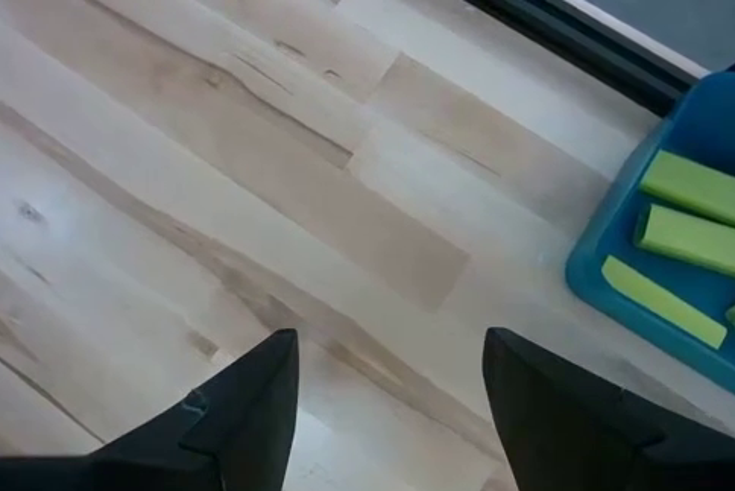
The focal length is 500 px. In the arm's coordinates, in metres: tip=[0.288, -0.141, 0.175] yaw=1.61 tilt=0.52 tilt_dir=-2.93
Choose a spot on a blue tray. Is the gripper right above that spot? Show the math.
Blue tray: at (734, 126)
Where the gripper would land: (404, 350)
Offset right in the image ≈ 0.176 m
Offset up in the image ≈ 0.118 m
Image right, in the arm's axes = (cos(yaw), sin(yaw)) = (cos(1.61), sin(1.61)) = (-0.039, 0.999)
Image up, in the arm's axes = (-sin(yaw), cos(yaw)) = (-0.999, -0.039)
Move = offset right × image right + offset up × image up = 0.176 × (-0.039, 0.999) + 0.118 × (-0.999, -0.039) = (-0.125, 0.171) m
New position = tip + move = (0.288, -0.141) + (-0.125, 0.171) = (0.163, 0.030) m
Length of the move = √((-0.125)² + 0.171²) = 0.212 m
Lined up (within 0.02 m)? 0.212 ≥ 0.02, so no
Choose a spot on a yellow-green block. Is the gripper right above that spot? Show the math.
Yellow-green block: at (690, 184)
Where the gripper would land: (404, 350)
Offset right in the image ≈ 0.166 m
Offset up in the image ≈ 0.096 m
Image right, in the arm's axes = (cos(yaw), sin(yaw)) = (cos(1.61), sin(1.61)) = (-0.039, 0.999)
Image up, in the arm's axes = (-sin(yaw), cos(yaw)) = (-0.999, -0.039)
Move = offset right × image right + offset up × image up = 0.166 × (-0.039, 0.999) + 0.096 × (-0.999, -0.039) = (-0.102, 0.162) m
New position = tip + move = (0.288, -0.141) + (-0.102, 0.162) = (0.186, 0.021) m
Length of the move = √((-0.102)² + 0.162²) = 0.191 m
Lined up (within 0.02 m)? 0.191 ≥ 0.02, so no
